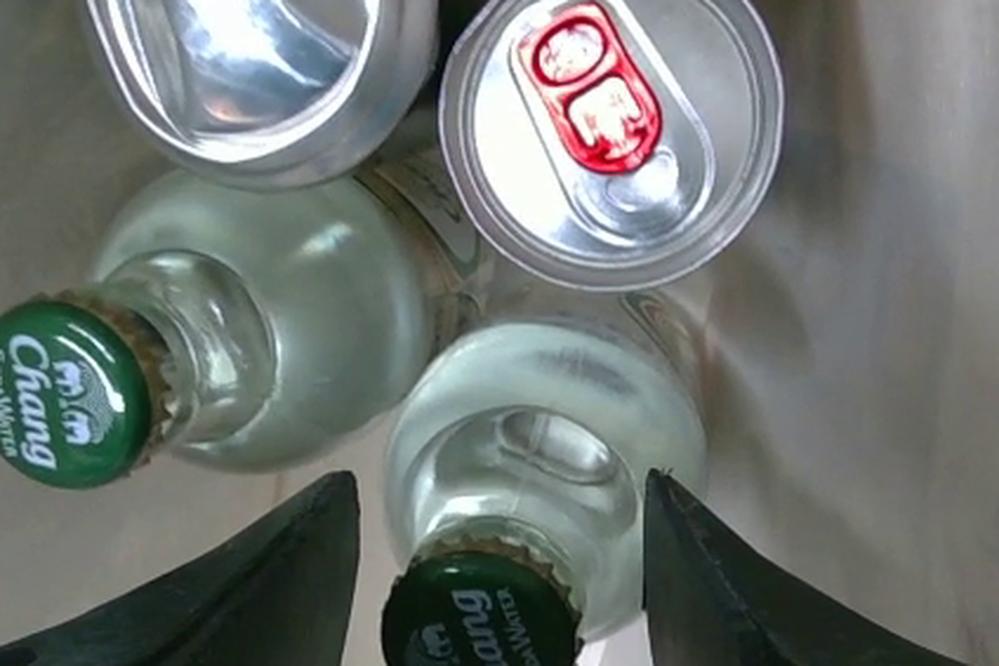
To be horizontally centred in the photo, the green-capped bottle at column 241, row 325 would need to move right.
The green cap at column 477, row 624 is the target; the vertical direction the green-capped bottle needs to travel in the image is down.
Carrying the green-capped bottle to the green cap at column 477, row 624 means a horizontal move to the right in the frame.
